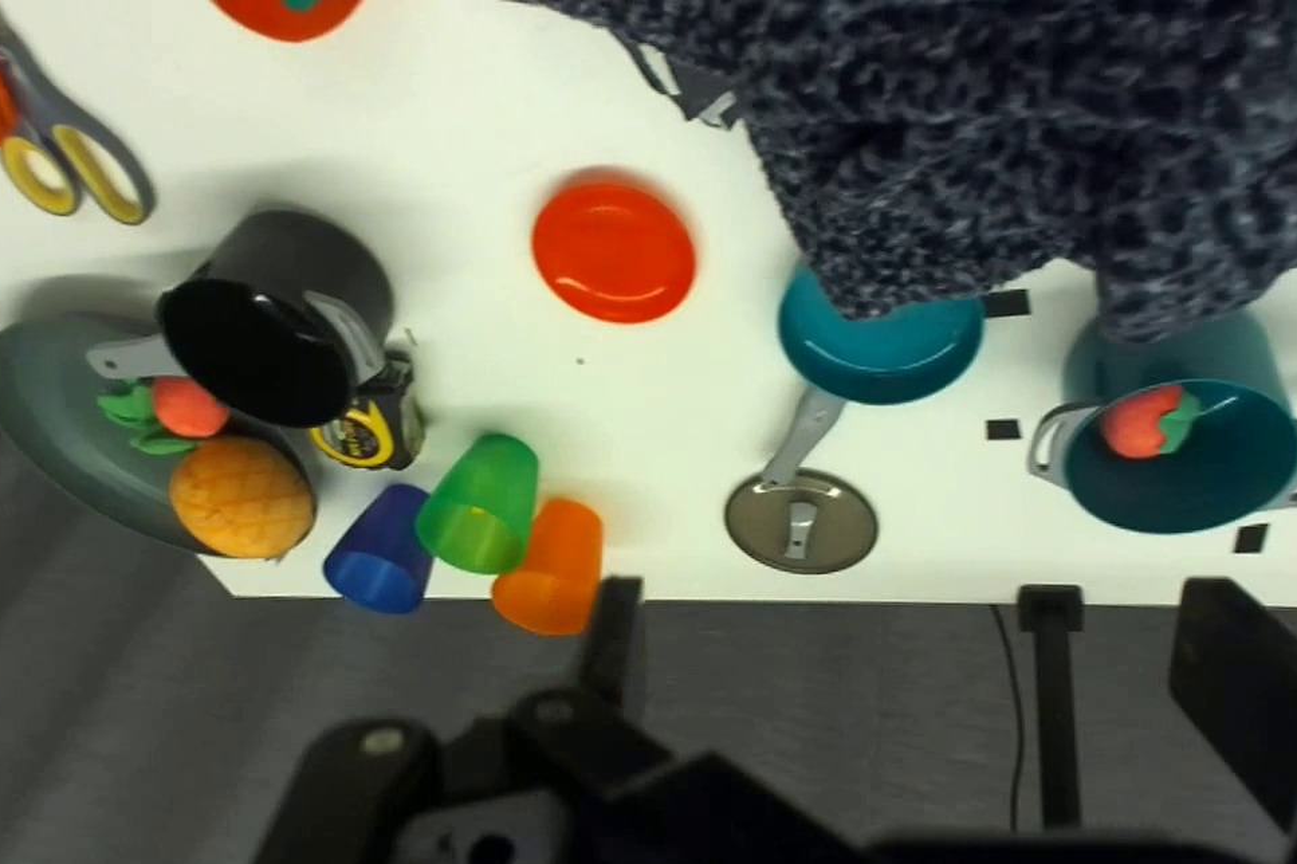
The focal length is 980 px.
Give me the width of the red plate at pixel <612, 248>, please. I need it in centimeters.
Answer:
9.4cm
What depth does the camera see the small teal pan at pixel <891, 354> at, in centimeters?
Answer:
58.3cm
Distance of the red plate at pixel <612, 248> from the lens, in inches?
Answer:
22.2in
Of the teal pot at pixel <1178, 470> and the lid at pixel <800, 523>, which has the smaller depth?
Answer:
The teal pot
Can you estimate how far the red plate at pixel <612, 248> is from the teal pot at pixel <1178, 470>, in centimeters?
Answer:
34.5cm
